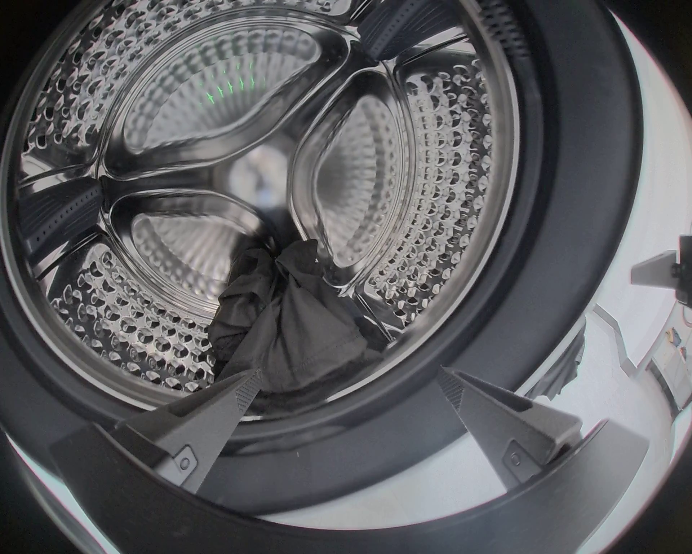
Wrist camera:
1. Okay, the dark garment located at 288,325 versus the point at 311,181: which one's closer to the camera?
The dark garment located at 288,325 is nearer the lens.
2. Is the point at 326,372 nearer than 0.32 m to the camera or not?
Yes.
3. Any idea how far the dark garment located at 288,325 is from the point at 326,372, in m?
I get 0.051 m.
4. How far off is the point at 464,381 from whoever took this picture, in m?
I'd say 0.072 m.
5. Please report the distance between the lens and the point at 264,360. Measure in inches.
It's 5.7 in away.
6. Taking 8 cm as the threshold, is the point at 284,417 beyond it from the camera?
Yes.
